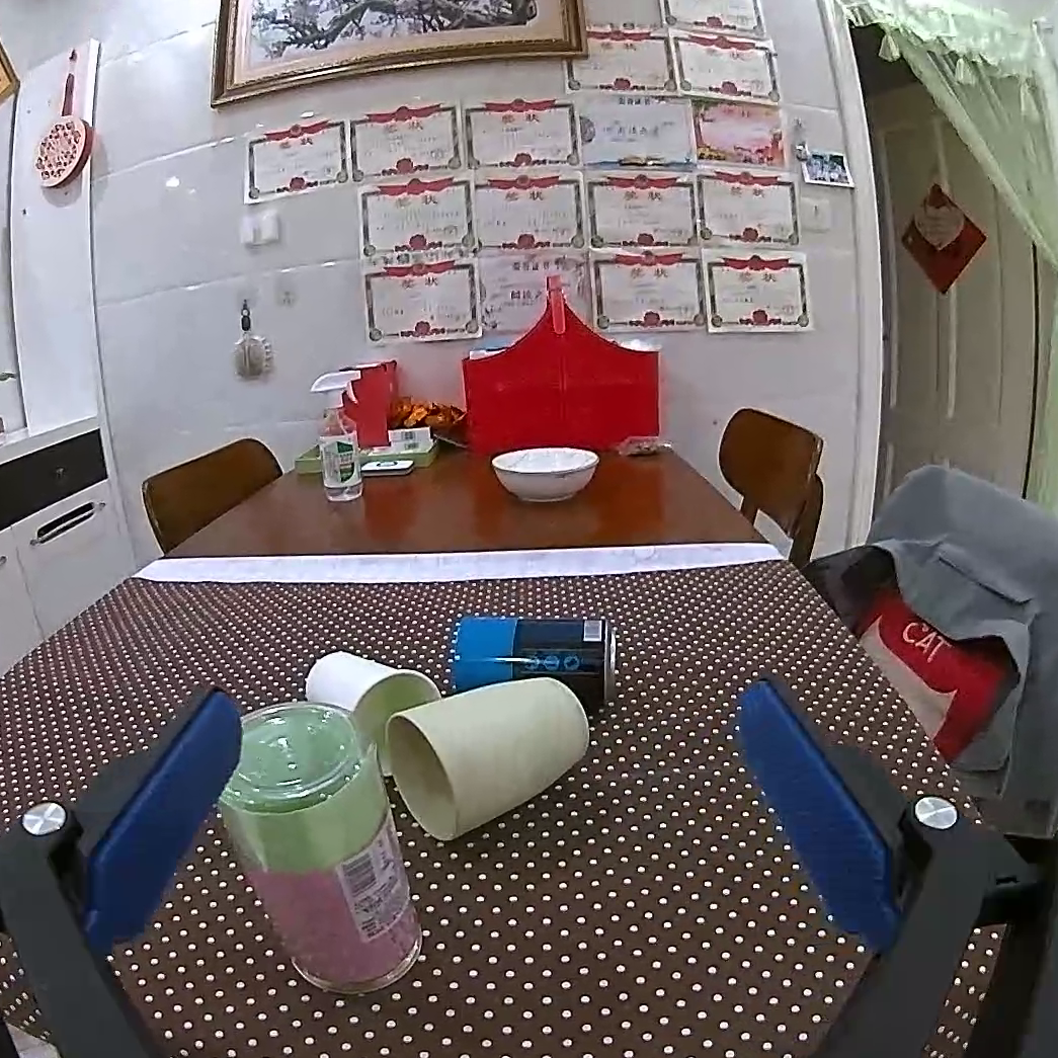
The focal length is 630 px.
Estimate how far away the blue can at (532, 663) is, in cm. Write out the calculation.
Physical span ≈ 11.3 cm
Opposite edges: (453, 662), (615, 666)
Apparent span = √((615 - 453)² + (666 - 662)²) = 162 px
Depth = focal length × physical span / apparent span = 630 × 11.3 / 162 = 43.9 cm
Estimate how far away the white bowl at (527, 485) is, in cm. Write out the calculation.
Physical span ≈ 14.9 cm
Opposite edges: (496, 474), (593, 474)
Apparent span = 593 - 496 = 97 px
Depth = focal length × physical span / apparent span = 630 × 14.9 / 97 = 96.8 cm
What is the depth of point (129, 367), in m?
1.521
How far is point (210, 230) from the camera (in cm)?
140.0
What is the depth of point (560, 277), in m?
1.389
